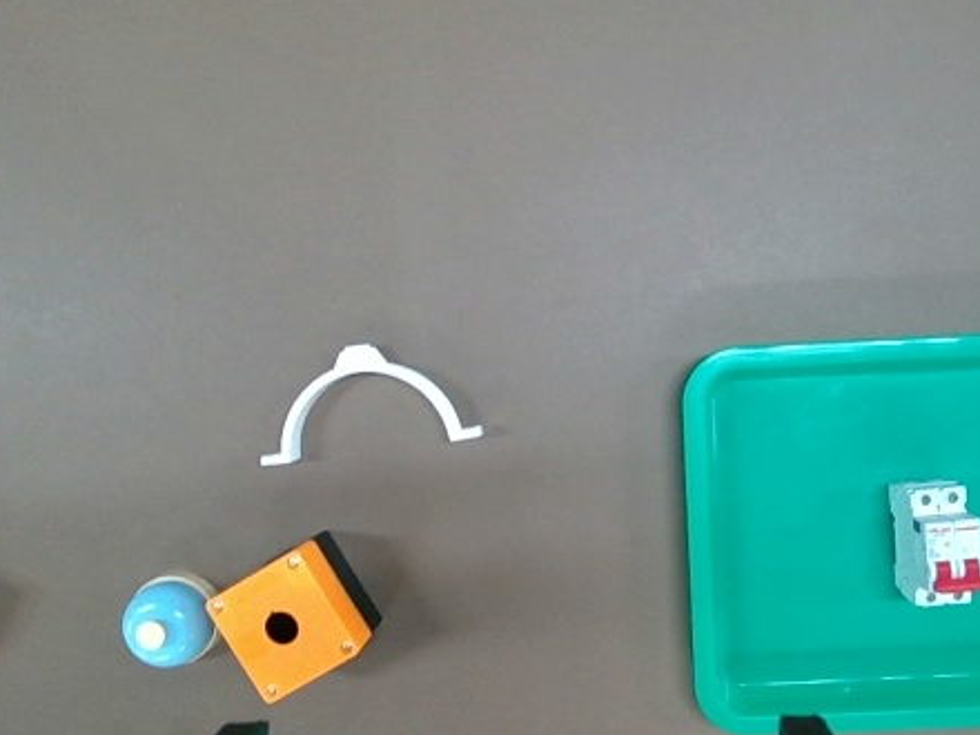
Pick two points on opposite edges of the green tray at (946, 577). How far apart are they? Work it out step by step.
True size ≈ 25.9 cm
Opposite edges: (937, 339), (952, 724)
Apparent size = √((952 - 937)² + (724 - 339)²) = 385 px
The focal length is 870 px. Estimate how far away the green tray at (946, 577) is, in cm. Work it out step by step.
Distance from the camera = focal length × true size / apparent size = 870 × 25.9 / 385 = 58.5 cm
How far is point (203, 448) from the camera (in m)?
0.601
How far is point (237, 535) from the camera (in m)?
0.606
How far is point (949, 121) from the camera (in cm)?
56.5
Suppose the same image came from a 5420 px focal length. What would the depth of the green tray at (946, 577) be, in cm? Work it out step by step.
Distance from the camera = focal length × true size / apparent size = 5420 × 25.9 / 385 = 364.6 cm
